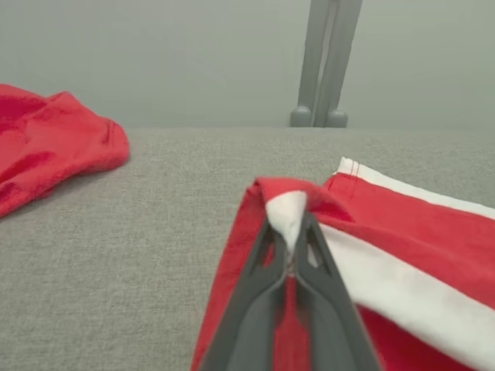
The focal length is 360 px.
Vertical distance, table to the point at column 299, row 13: 27mm
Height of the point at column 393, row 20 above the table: 29mm
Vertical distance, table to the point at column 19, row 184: 17mm
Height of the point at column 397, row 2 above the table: 56mm
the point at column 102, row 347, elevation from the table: 0mm
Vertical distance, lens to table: 176mm
